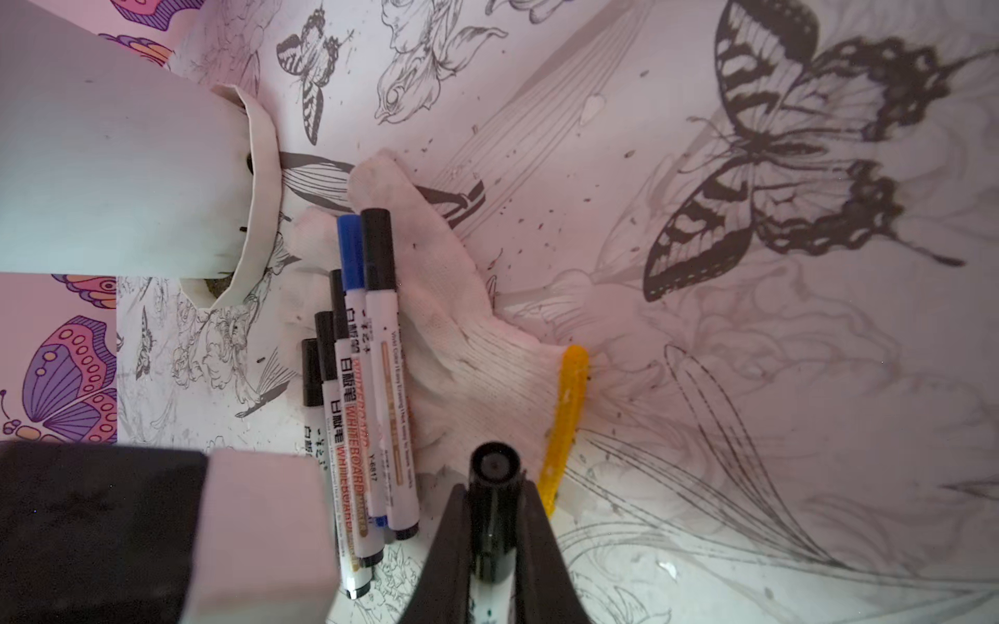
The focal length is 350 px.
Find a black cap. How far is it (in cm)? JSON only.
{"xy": [376, 219], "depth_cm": 15.5}
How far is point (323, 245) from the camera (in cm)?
20.3
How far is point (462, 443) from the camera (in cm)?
14.7
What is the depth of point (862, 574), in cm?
8.6
